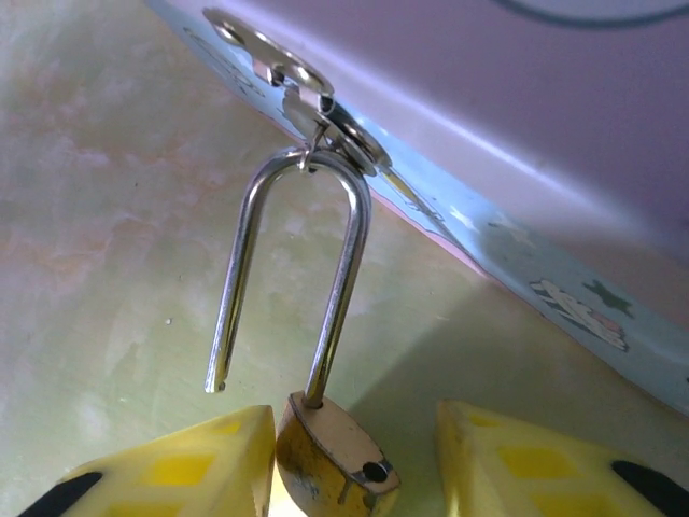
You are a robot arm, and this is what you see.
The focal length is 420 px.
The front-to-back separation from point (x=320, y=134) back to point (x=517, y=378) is two centimetres.
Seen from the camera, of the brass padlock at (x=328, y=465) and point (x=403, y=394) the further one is point (x=403, y=394).
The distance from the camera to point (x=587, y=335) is eight centimetres.
